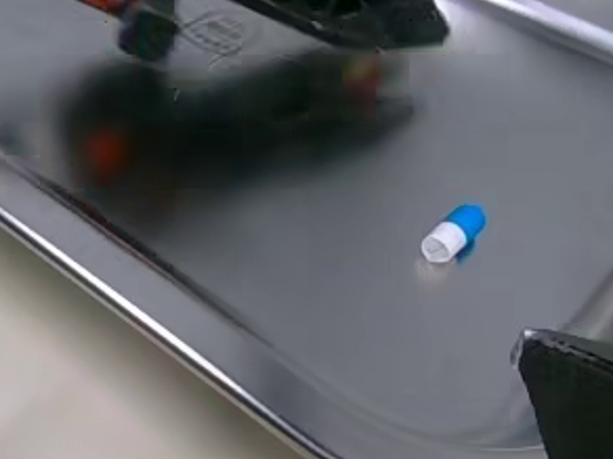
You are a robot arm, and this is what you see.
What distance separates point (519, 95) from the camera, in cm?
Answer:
25 cm.
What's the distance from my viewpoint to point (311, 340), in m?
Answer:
0.17 m.
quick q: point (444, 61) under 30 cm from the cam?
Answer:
Yep.
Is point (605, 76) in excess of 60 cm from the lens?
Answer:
Nope.
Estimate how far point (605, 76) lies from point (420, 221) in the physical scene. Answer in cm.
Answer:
9 cm.
